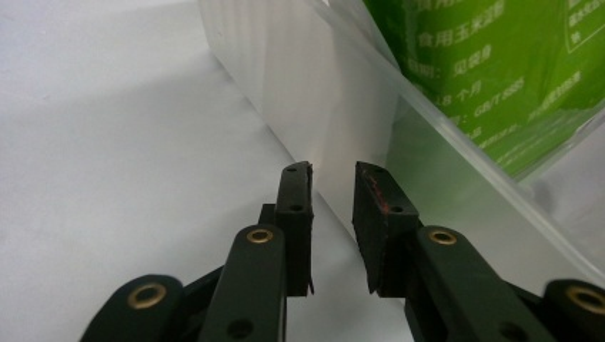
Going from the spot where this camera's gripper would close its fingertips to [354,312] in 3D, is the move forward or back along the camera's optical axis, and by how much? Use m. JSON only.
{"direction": "forward", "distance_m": 0.021}

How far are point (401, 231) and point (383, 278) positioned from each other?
1.4 cm

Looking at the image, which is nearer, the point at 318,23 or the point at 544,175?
the point at 318,23

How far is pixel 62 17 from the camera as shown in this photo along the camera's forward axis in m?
0.200

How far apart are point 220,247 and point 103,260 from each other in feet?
0.158

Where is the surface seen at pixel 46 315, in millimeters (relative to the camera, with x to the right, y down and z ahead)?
(-98, 55, 117)

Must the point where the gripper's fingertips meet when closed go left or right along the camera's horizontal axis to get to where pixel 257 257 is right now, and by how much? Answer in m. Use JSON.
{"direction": "left", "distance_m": 0.019}

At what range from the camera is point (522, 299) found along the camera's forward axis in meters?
0.058

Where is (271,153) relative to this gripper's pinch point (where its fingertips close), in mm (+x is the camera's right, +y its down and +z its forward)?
(-27, -17, 58)

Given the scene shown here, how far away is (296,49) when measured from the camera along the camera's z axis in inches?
4.57

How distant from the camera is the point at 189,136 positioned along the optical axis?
16.9cm

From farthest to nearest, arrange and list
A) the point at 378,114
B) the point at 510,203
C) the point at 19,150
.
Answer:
the point at 19,150 > the point at 378,114 > the point at 510,203

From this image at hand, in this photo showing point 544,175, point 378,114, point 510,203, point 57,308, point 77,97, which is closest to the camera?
point 510,203

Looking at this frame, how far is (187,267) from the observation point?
134 millimetres

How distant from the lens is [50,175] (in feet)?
0.477

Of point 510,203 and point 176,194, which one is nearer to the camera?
point 510,203

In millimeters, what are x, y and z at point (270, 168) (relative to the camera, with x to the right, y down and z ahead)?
(-17, -1, 166)

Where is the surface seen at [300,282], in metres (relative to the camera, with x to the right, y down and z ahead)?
(-0.001, 0.029, 0.080)

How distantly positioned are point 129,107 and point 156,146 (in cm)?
3.2

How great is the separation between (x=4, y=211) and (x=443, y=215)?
0.177m

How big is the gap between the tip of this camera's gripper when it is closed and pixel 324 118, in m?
0.028

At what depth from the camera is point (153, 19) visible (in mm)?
213

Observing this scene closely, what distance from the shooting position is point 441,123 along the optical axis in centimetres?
7.7

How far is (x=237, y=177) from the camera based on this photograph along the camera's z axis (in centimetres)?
16.0

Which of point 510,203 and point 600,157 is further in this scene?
point 600,157

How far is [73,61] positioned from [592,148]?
13.35 inches
